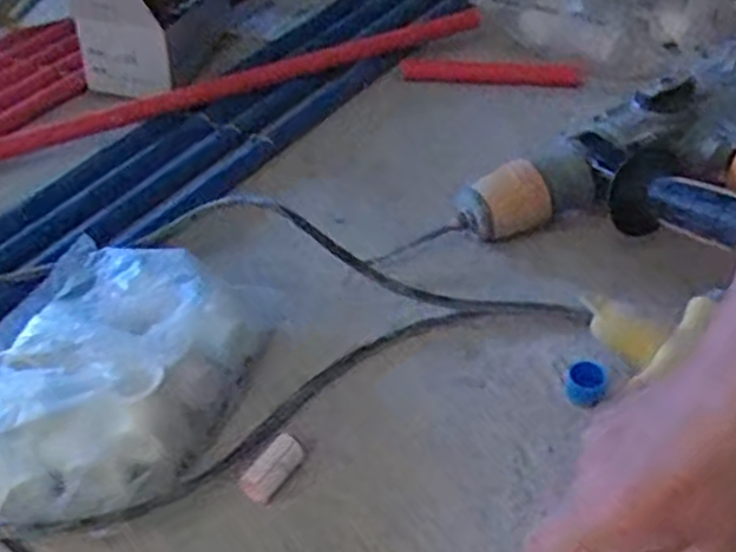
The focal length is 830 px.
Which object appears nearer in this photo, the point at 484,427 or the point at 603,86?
the point at 484,427

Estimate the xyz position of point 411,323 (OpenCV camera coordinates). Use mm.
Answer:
(31, 34, 599)

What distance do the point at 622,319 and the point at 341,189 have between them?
0.923 feet

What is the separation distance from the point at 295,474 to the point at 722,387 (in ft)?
0.792

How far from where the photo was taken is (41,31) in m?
0.842

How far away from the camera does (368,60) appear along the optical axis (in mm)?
890

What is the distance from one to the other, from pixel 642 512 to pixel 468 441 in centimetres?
16.6

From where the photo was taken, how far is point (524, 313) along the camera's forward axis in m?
0.597

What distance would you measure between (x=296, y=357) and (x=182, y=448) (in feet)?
0.342

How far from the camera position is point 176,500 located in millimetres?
471

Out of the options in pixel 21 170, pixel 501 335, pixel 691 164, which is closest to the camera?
pixel 501 335

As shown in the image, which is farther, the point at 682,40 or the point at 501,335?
the point at 682,40

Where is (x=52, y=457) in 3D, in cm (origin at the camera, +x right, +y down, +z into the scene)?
(-18.1, 10.4, 46.6)

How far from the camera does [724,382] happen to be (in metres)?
0.386

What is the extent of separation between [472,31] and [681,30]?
0.212 metres

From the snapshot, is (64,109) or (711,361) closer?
(711,361)

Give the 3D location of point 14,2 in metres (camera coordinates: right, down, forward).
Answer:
(-0.381, -0.295, 0.877)

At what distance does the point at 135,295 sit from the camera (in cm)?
55.3

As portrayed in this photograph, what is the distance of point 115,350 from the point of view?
0.506 metres

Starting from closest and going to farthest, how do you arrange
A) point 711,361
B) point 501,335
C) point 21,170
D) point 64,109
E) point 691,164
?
point 711,361
point 501,335
point 691,164
point 21,170
point 64,109

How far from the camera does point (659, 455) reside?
37.9 centimetres

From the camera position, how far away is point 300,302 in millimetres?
600

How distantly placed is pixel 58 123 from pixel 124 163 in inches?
4.01
